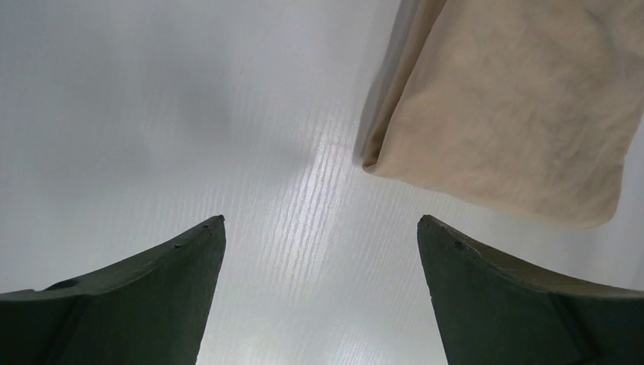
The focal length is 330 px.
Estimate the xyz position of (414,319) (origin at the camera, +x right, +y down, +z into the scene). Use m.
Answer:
(0.074, 0.113, 0.269)

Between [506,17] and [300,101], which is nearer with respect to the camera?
[300,101]

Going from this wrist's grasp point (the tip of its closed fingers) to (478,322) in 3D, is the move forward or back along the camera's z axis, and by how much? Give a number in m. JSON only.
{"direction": "back", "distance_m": 0.057}

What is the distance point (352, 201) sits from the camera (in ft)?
0.72

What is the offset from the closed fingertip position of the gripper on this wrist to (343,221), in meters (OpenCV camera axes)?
(0.015, 0.007, 0.073)

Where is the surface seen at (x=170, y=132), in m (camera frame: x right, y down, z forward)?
(-0.080, -0.026, 0.170)

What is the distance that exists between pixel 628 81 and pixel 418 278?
239 mm

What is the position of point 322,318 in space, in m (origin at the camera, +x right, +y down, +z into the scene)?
(-0.001, 0.098, 0.235)

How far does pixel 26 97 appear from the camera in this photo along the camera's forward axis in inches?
5.71

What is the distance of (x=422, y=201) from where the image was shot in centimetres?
24.3

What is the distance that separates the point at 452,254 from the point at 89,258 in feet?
0.59

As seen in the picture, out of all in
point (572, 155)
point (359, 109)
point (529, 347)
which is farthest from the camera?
point (572, 155)

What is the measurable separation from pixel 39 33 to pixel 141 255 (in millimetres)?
119

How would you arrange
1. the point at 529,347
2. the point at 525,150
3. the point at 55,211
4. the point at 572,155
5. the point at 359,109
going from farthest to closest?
the point at 572,155
the point at 525,150
the point at 359,109
the point at 55,211
the point at 529,347

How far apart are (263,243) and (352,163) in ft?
0.25

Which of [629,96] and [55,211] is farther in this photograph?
[629,96]

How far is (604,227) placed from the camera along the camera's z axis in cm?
34.4

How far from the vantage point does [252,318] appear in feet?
0.70

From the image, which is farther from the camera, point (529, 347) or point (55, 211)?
point (55, 211)

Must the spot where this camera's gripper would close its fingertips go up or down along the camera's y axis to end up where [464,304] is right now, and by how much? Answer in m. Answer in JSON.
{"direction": "down", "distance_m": 0.019}

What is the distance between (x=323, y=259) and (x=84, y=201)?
0.465 ft

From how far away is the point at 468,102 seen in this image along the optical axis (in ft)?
0.68

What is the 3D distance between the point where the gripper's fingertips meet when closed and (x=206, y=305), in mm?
57

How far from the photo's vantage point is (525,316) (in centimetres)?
7.0

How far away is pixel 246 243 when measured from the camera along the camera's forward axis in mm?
201

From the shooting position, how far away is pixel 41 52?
0.14 metres

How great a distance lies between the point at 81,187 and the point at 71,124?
0.03 meters
